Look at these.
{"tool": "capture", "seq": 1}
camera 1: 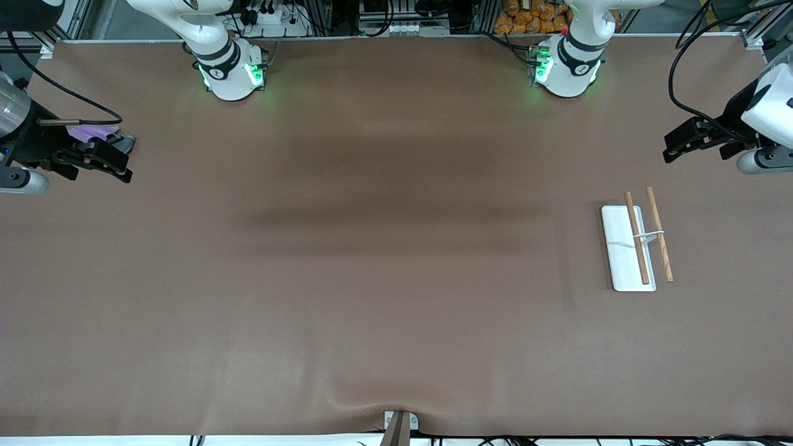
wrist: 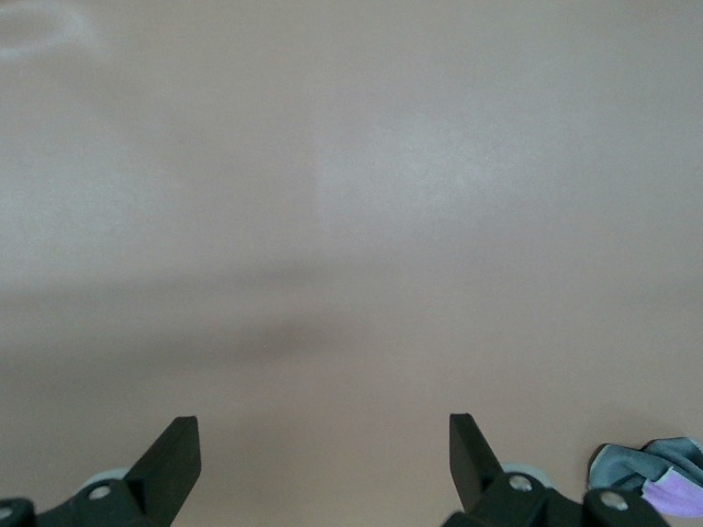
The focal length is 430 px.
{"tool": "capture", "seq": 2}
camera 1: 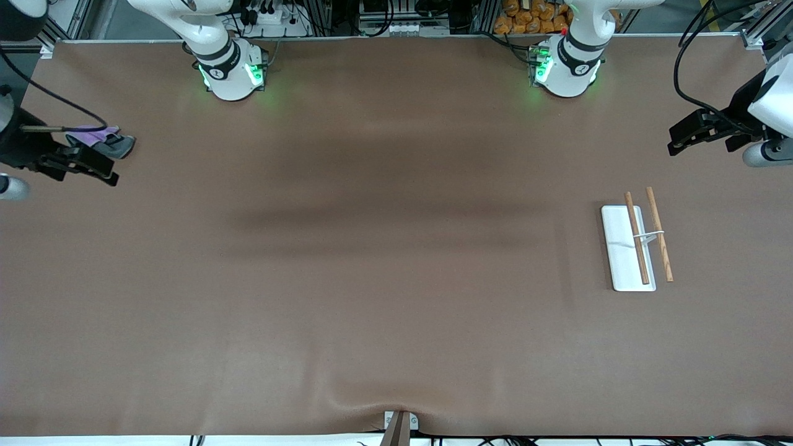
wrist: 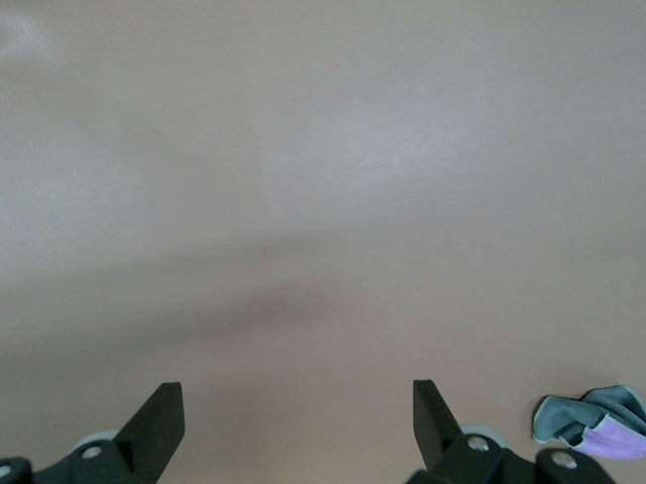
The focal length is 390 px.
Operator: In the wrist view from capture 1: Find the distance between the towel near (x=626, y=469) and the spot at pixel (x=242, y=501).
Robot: 582 mm.
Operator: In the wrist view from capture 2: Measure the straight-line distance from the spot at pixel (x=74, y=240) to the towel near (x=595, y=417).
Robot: 853 mm.
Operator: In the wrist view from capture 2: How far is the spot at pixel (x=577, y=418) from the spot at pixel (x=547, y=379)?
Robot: 67 mm.
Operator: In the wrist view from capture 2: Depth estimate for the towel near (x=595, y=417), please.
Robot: 594 mm.
